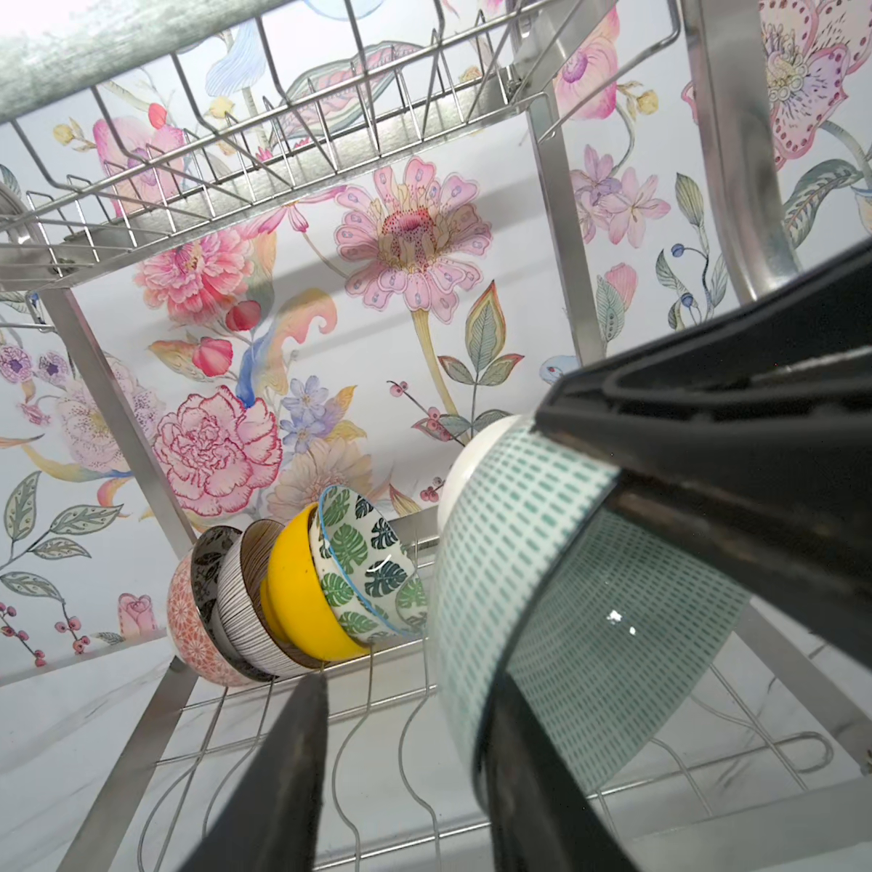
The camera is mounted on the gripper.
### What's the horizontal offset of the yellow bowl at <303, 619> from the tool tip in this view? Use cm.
left by 6.6

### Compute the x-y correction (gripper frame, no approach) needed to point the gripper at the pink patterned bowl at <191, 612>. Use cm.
left by 14.1, down by 16.0

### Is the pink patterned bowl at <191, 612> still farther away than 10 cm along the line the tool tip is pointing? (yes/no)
yes

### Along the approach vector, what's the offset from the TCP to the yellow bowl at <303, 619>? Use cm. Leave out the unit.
16.7

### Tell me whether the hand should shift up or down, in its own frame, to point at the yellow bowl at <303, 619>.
down

